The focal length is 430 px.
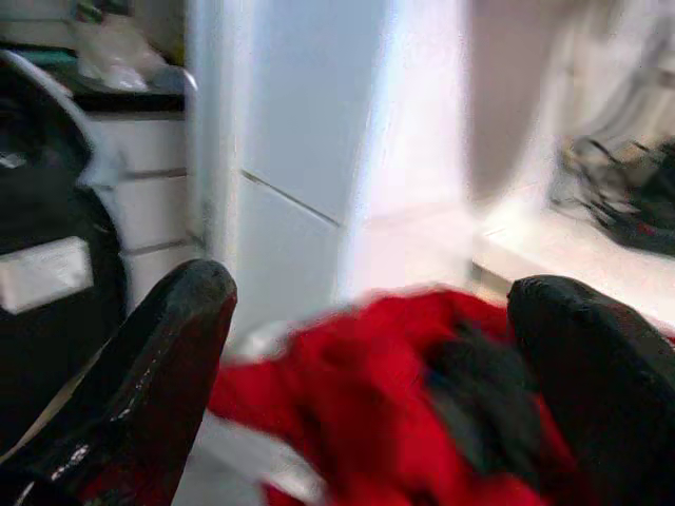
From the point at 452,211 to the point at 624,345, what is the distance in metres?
0.311

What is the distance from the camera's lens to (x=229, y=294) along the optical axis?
0.309 ft

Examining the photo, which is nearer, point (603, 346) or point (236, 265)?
point (603, 346)

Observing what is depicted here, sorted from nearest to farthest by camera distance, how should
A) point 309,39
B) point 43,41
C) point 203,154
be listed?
1. point 309,39
2. point 203,154
3. point 43,41

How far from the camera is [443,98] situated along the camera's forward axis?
28.3cm

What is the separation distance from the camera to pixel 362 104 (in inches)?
10.66

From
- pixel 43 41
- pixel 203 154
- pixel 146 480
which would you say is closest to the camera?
pixel 146 480

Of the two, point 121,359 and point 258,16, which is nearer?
point 121,359

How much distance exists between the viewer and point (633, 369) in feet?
0.212

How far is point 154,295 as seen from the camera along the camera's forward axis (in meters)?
0.078

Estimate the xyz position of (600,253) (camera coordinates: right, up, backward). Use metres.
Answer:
(0.317, -0.007, -0.514)

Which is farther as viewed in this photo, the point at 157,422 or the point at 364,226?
the point at 364,226

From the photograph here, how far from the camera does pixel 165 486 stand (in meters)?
0.069

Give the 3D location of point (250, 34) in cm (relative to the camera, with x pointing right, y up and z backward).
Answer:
(-6.4, 15.8, -31.4)

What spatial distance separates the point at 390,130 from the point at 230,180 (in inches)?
6.33

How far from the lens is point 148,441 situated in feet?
0.204

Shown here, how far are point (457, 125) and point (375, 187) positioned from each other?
7.9cm

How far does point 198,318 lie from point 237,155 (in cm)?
30.7

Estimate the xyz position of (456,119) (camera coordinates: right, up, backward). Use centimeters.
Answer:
(8.4, 9.1, -30.3)

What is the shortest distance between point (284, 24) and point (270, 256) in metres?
0.180

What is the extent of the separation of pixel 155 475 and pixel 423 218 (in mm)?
293

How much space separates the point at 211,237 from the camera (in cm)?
39.4

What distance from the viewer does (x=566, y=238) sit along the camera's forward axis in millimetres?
521
